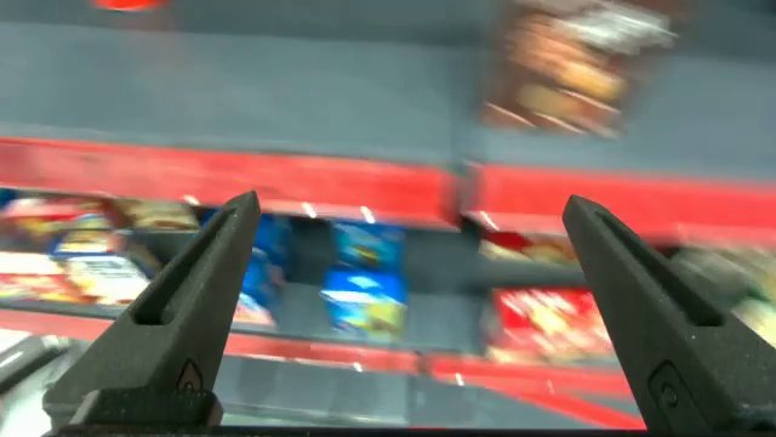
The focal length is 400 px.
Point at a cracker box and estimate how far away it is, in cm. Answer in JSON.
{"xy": [365, 295], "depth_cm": 51.0}
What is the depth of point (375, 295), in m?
0.508
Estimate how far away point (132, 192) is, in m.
0.307
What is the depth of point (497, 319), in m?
0.532
